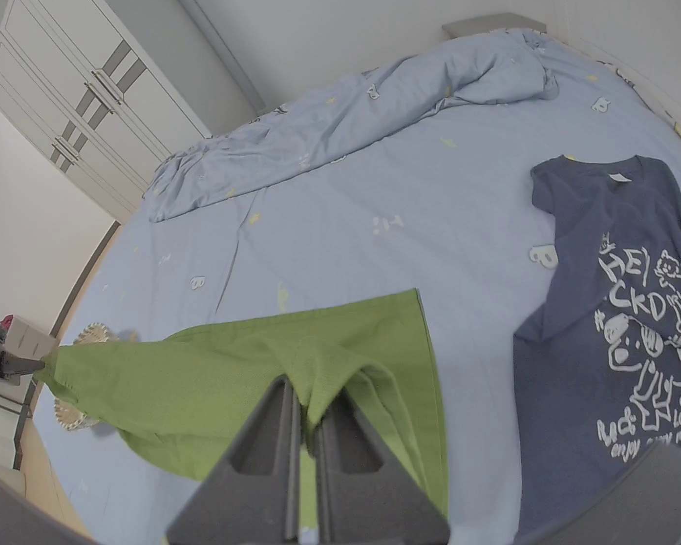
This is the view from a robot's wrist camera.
- What's the depth of the spot at pixel (274,18) in this frame?
- 0.907 meters.
- Give me the direct distance from the spot at pixel (361,344) to the spot at pixel (526,261).
- 0.227 meters.
- Measure the spot at pixel (427,229) to the spot at pixel (263,174), straight line.
- 0.452 meters.
- How long would a straight line from the spot at pixel (79,182) to the spot at pixel (377,279) be?
- 2.463 meters.
- Tell me the distance from the viewpoint to the spot at pixel (79,182).
- 1.310 meters.
- What's the front-to-back distance from the spot at pixel (427,229) to the spot at pixel (263,174), relative to the camera?
- 0.249 meters.
